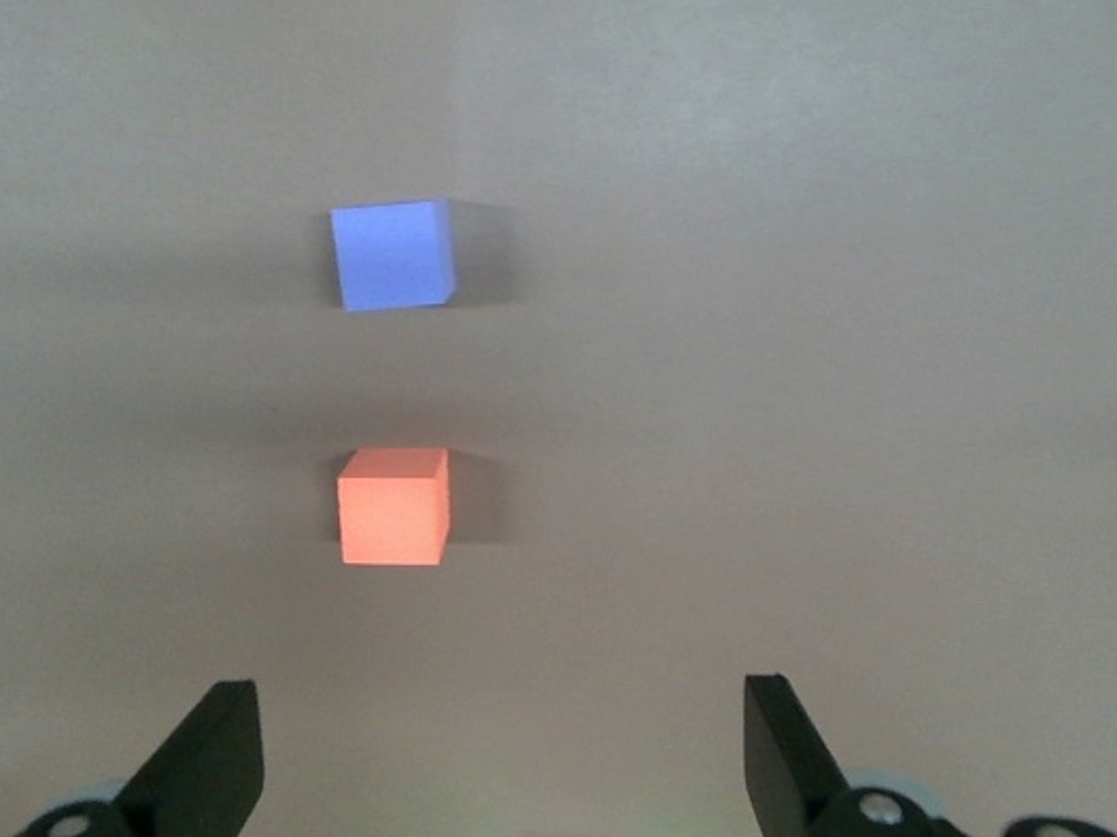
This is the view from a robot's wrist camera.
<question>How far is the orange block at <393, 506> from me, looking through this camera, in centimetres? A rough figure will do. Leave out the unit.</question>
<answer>52</answer>
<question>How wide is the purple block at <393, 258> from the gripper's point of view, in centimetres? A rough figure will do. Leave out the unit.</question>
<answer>7</answer>
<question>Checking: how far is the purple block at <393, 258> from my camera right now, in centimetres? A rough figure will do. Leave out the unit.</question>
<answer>48</answer>
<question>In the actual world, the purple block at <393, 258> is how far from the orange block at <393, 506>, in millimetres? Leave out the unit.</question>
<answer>157</answer>
